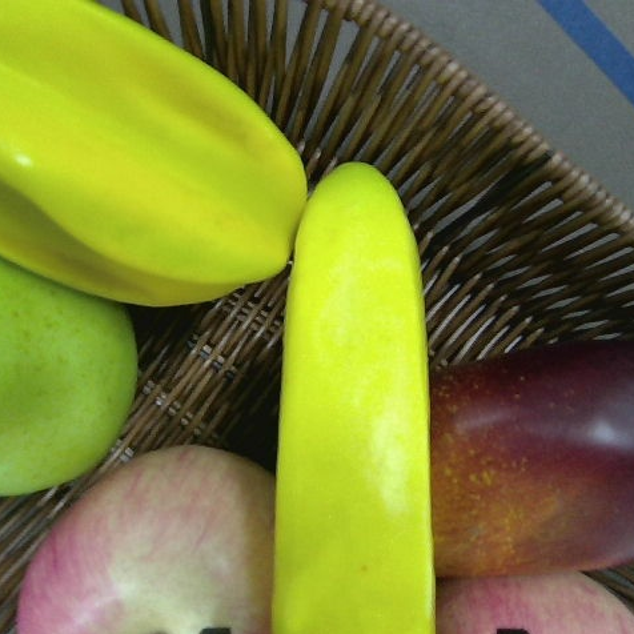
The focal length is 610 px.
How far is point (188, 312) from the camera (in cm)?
21.2
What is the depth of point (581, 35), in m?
0.199
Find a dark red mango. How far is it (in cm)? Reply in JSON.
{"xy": [574, 453], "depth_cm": 15.7}
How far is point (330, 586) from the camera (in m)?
0.130
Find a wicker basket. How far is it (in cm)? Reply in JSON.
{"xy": [521, 225], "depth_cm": 18.7}
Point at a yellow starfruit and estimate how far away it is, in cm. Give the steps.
Pixel: (96, 147)
Endpoints: (37, 272), (154, 34)
Span in pixels = sqrt((154 - 37)^2 + (272 - 34)^2) = 265 px
True span: about 6.2 cm
Depth = focal length * true span / span in pixels = 610 * 6.2 / 265 = 14.3 cm
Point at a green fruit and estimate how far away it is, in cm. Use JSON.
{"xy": [3, 366], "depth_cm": 14.2}
